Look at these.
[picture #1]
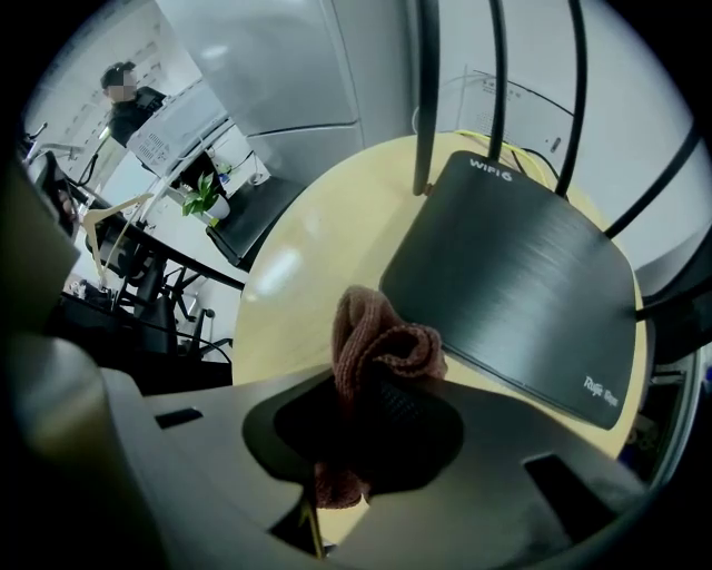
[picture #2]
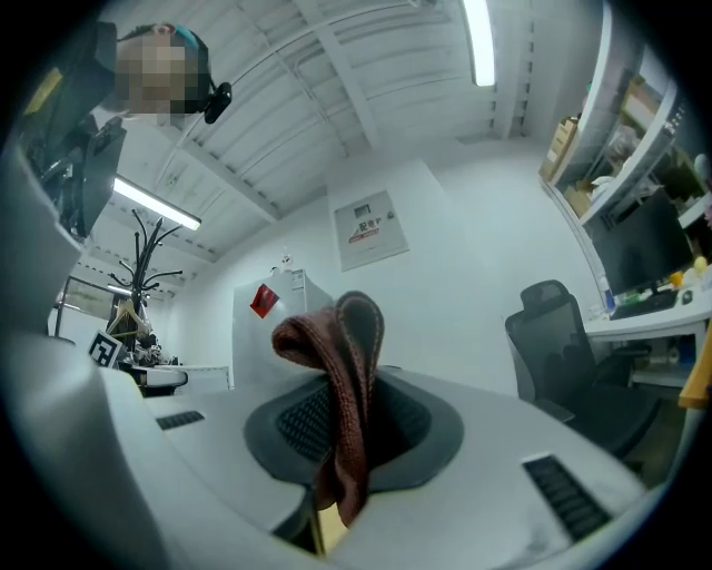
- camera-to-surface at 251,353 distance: 0.77 m
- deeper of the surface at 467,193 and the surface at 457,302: the surface at 467,193
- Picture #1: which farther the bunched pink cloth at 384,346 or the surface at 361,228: the surface at 361,228
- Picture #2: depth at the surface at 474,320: 0.78 m
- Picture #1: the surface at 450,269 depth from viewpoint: 0.09 m
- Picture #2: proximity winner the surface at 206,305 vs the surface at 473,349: the surface at 473,349
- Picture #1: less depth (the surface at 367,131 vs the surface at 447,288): the surface at 447,288
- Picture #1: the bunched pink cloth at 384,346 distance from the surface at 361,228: 0.11 m
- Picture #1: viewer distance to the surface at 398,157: 0.19 m
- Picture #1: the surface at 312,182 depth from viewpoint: 0.56 m
